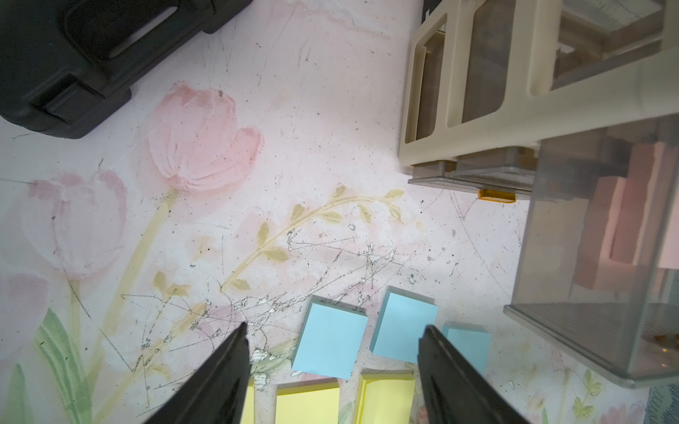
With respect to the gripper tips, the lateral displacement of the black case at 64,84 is 20.4 cm to the left.
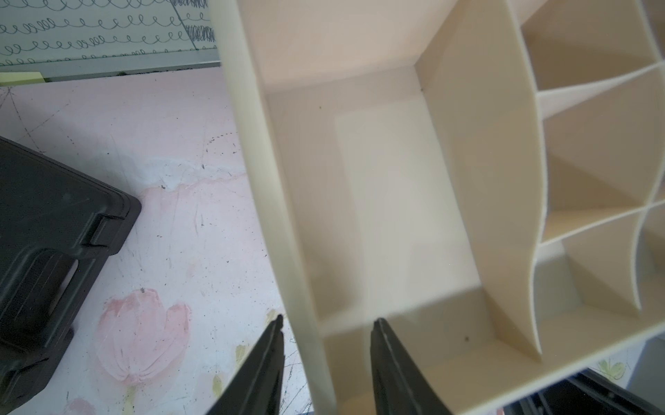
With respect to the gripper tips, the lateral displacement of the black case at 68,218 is 26.9 cm to the left.
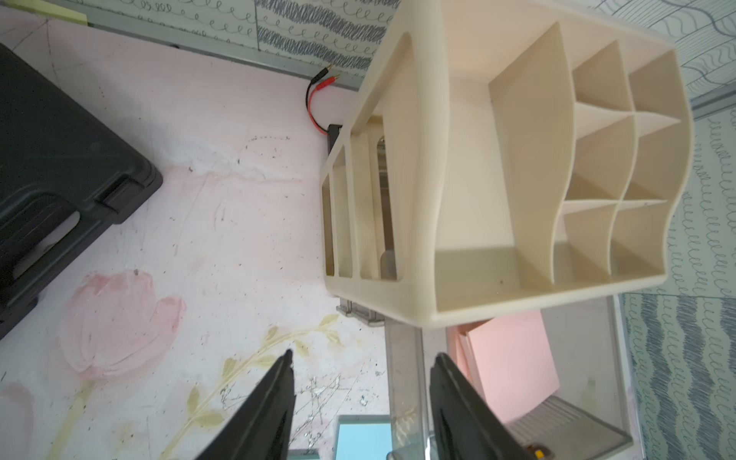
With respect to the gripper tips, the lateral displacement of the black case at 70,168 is 27.1 cm to the left.
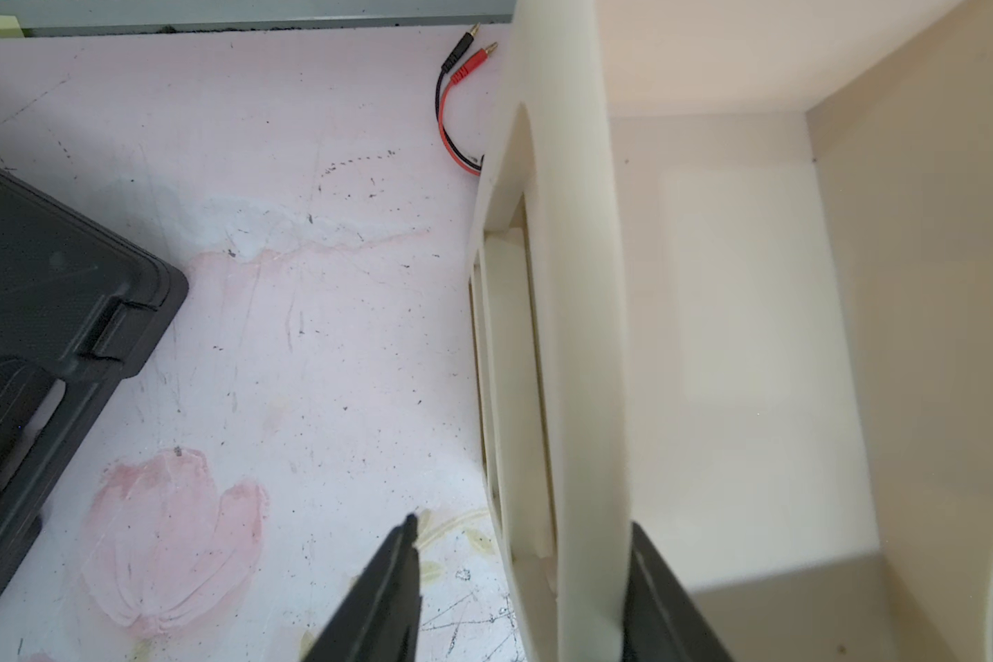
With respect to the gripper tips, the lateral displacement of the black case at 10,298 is 26.9 cm to the left.
